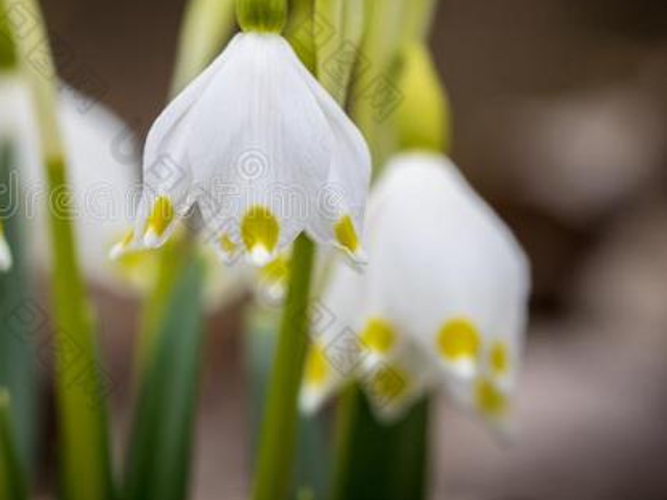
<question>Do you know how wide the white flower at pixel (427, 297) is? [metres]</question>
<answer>0.024 metres</answer>
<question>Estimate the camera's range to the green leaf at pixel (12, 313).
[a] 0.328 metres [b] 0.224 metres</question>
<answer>b</answer>
